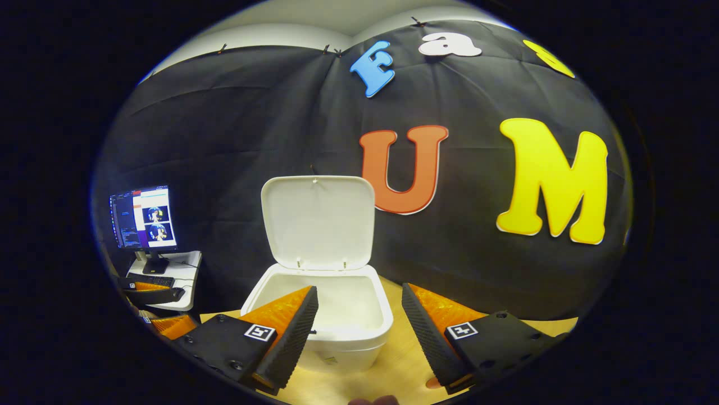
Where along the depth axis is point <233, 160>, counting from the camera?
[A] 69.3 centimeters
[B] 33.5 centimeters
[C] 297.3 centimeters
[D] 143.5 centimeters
[A] 69.3 centimeters
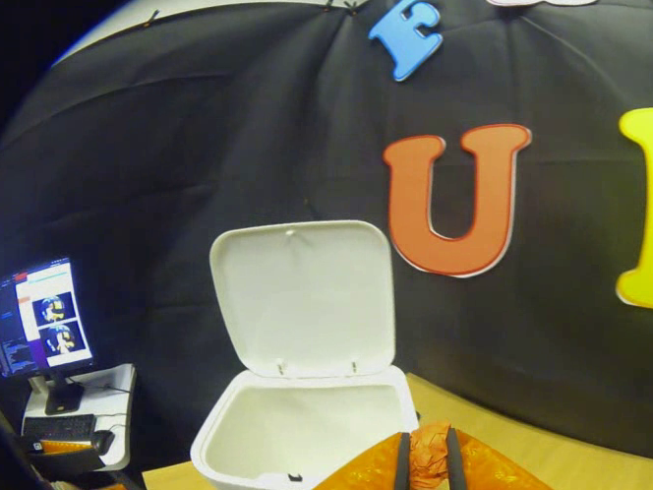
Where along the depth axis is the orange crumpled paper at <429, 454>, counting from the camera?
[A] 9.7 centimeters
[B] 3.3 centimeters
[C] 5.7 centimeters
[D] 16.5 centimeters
[A] 9.7 centimeters
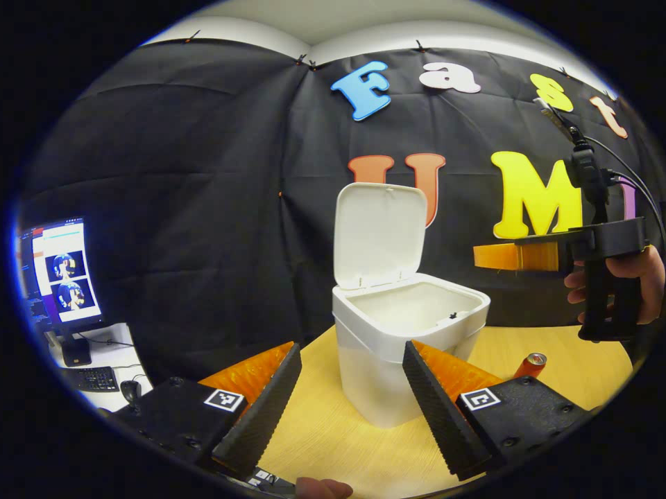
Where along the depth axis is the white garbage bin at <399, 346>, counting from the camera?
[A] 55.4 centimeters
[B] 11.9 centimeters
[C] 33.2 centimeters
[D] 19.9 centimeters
[D] 19.9 centimeters
